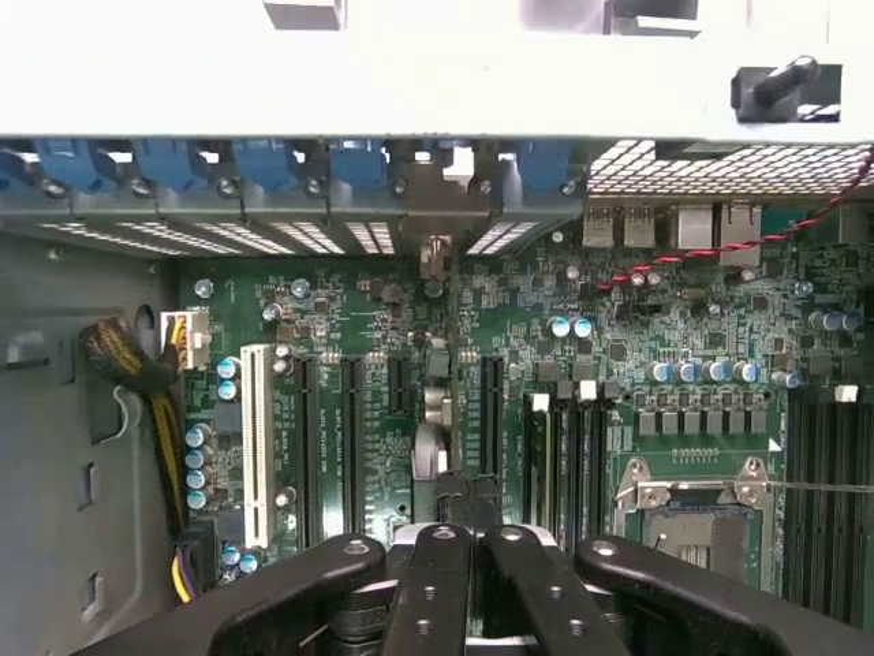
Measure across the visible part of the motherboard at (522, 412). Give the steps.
True size ≈ 30.9 cm
Endpoints: (185, 392), (864, 433)
Apparent size = √((864 - 185)² + (433 - 392)²) = 680 px
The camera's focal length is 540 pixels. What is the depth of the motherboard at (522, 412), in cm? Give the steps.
Depth = focal length × true size / apparent size = 540 × 30.9 / 680 = 24.5 cm
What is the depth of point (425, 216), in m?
0.132
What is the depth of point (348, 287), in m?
0.237
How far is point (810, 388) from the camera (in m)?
0.238
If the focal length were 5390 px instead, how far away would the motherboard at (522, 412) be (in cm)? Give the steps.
Depth = focal length × true size / apparent size = 5390 × 30.9 / 680 = 244.9 cm
